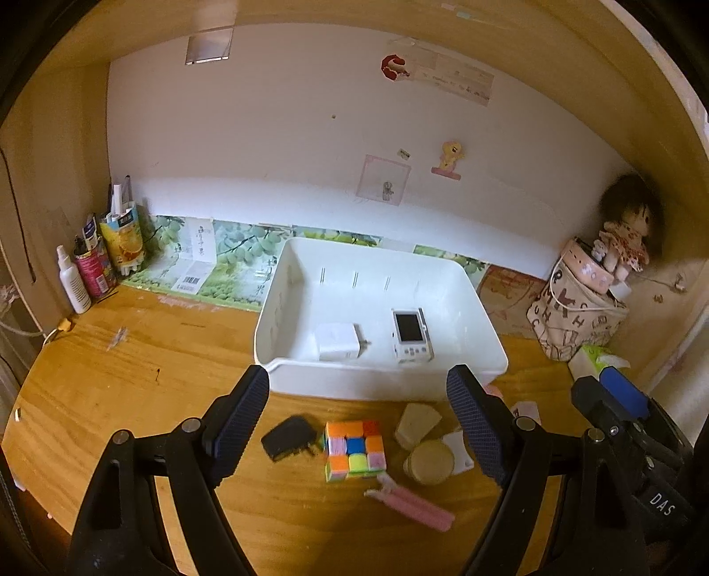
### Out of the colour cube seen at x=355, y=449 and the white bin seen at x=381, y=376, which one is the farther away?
The white bin

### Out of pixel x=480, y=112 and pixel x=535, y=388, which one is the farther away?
Pixel x=535, y=388

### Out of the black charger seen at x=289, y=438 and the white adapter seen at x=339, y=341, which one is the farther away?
The white adapter

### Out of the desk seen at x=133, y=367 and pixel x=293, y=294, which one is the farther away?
Pixel x=293, y=294

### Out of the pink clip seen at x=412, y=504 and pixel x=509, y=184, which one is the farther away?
Pixel x=509, y=184

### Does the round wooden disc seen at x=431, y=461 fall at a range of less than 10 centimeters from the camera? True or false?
False

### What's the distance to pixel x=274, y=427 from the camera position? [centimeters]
Approximately 27.9 centimeters

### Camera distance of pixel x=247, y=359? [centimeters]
Approximately 34.6 centimeters

